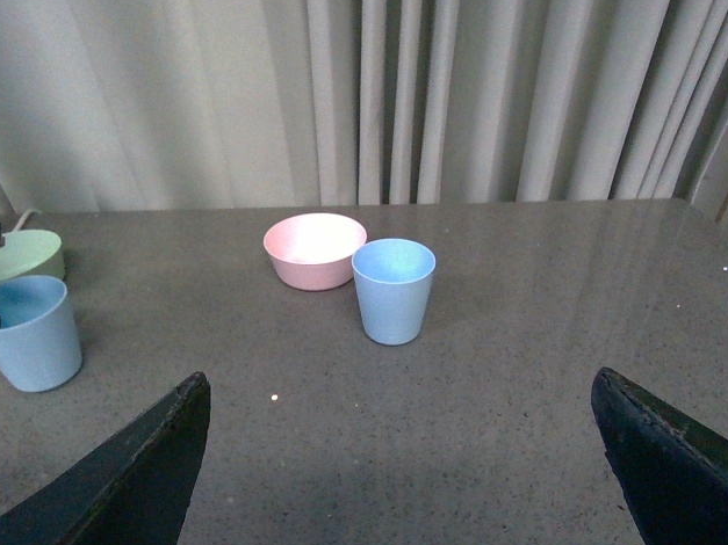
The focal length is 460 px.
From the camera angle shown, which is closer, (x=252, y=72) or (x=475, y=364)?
(x=475, y=364)

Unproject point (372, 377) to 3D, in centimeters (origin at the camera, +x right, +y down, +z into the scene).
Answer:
(0.7, 9.4, 41.3)

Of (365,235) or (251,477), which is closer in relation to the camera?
(251,477)

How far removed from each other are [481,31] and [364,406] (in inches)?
19.44

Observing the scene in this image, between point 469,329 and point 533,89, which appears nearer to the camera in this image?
point 469,329

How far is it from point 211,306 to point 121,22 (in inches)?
15.43

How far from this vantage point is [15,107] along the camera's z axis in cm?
64.8

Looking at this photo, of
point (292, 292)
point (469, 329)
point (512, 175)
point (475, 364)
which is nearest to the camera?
point (475, 364)

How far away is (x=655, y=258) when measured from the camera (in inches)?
22.85

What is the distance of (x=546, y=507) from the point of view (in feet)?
1.010

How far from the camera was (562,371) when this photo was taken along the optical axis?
1.364ft

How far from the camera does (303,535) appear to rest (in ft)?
0.967

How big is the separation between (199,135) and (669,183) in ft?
2.335

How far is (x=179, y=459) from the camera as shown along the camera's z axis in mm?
83

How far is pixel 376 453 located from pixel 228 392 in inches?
5.61

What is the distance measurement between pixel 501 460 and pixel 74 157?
71.3cm

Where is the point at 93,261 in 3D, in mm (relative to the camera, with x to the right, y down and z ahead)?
(-350, -14, 593)

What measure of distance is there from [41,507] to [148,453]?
1.5cm

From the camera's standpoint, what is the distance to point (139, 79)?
0.626 metres

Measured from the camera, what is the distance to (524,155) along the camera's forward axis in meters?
0.712

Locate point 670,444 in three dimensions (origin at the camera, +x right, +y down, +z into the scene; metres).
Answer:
(0.052, 0.029, 0.077)

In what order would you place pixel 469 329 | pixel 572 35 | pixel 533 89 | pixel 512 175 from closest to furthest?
pixel 469 329
pixel 572 35
pixel 533 89
pixel 512 175

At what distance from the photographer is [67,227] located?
673mm
